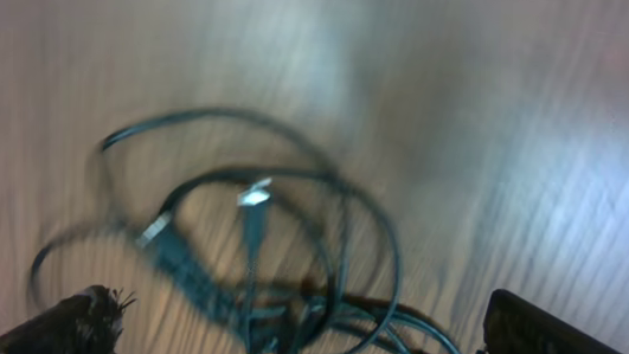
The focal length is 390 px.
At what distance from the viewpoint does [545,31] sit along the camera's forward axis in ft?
0.65

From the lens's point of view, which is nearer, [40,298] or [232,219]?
[232,219]

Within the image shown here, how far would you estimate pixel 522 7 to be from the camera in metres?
0.20

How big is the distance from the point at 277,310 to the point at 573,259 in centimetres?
18.4

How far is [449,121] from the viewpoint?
0.21 metres

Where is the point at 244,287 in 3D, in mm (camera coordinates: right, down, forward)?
(-46, 73, 256)

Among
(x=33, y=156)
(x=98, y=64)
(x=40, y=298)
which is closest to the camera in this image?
(x=98, y=64)

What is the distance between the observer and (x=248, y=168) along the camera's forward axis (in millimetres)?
234

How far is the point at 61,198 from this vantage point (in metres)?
0.25

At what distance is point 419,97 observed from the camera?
0.21m

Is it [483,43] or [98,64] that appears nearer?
[483,43]

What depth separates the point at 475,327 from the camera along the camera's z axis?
9.70 inches

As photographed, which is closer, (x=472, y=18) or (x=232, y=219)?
(x=472, y=18)

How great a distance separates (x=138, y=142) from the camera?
237mm

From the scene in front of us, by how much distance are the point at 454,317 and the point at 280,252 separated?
118 millimetres

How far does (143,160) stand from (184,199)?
3.5 centimetres

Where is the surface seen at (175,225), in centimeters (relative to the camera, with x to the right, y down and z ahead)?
(-9.0, 3.2, 25.0)

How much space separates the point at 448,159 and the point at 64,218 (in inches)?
9.92

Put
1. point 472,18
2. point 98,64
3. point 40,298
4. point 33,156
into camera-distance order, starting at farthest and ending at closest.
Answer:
point 40,298, point 33,156, point 98,64, point 472,18

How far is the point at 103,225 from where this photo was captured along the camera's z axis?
256 millimetres

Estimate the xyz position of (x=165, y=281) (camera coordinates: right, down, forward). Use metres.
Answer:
(-0.102, 0.071, 0.262)

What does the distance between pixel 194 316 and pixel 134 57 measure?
175mm

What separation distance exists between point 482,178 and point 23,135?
0.29 meters
